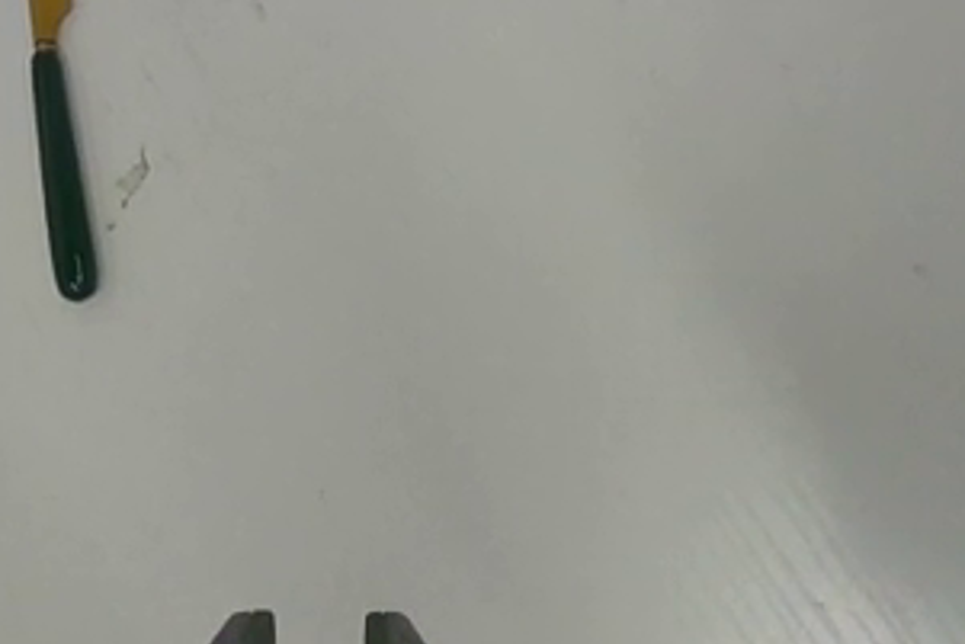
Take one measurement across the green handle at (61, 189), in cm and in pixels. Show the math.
Real size ~ 8.6 cm
Opposite edges: (38, 46), (80, 299)
Size in the image = sqrt((80 - 38)**2 + (299 - 46)**2) = 256 px
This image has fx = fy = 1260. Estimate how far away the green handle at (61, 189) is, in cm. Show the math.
Distance from the camera = focal length * real size / size in the image = 1260 * 8.6 / 256 = 42.3 cm
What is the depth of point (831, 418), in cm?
29.6
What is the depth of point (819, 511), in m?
0.299
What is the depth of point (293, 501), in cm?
37.4
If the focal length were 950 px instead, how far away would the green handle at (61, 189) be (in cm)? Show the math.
Distance from the camera = focal length * real size / size in the image = 950 * 8.6 / 256 = 31.9 cm
